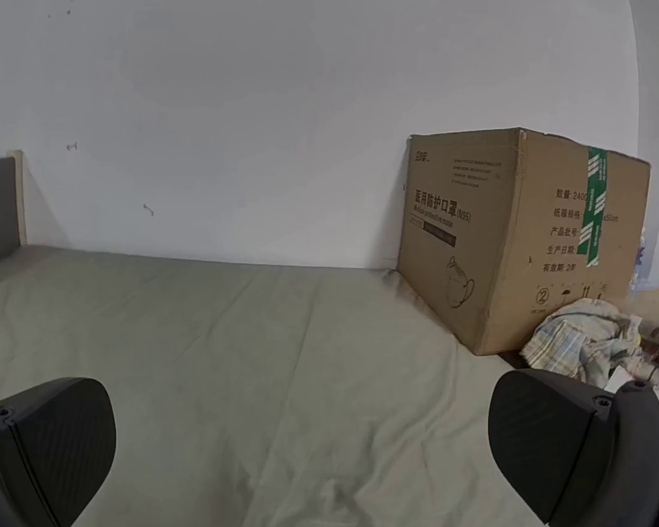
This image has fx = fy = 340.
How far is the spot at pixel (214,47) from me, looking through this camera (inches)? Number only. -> 37.1
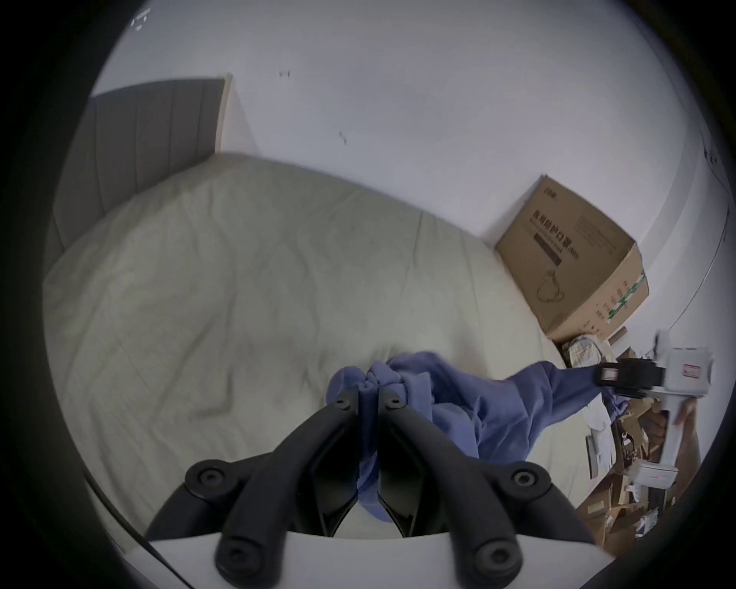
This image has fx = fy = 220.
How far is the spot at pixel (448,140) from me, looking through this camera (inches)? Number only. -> 28.1
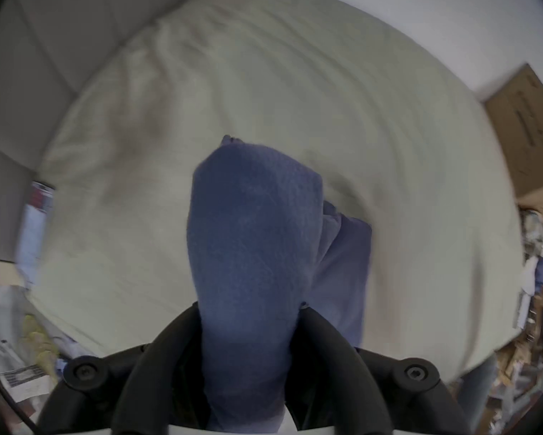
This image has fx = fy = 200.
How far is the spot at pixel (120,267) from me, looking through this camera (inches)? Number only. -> 7.0
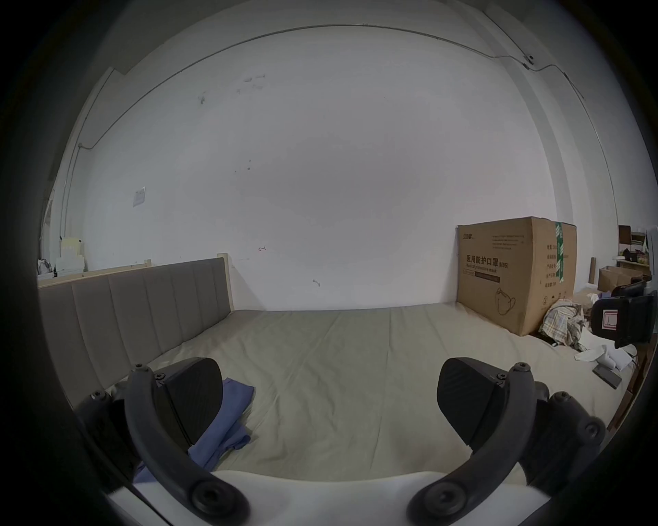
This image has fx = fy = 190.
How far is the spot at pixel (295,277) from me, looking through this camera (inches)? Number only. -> 45.7
